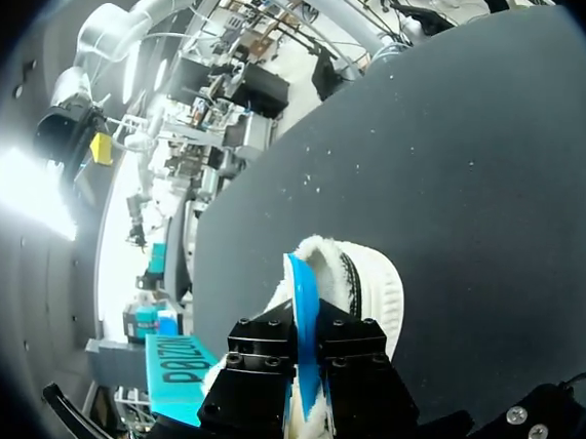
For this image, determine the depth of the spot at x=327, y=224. ~19.4 centimeters
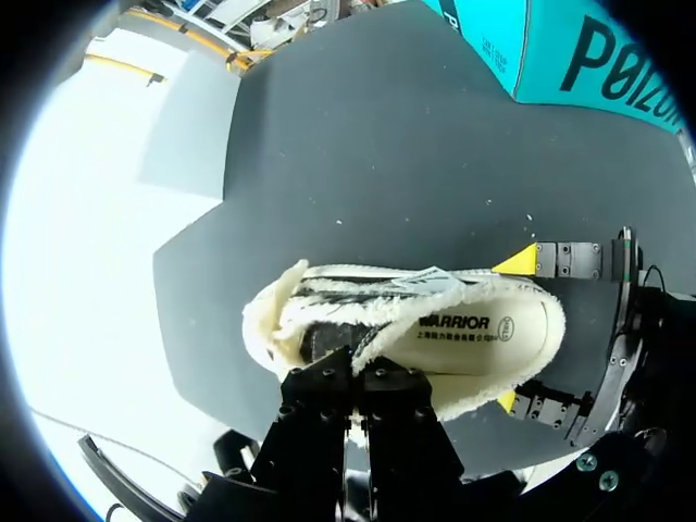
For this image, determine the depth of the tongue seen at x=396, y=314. ~8.7 centimeters
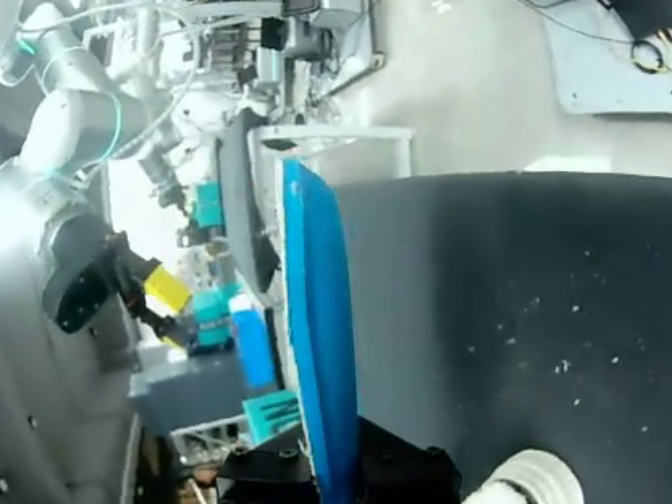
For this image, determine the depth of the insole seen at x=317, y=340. ~7.5 centimeters
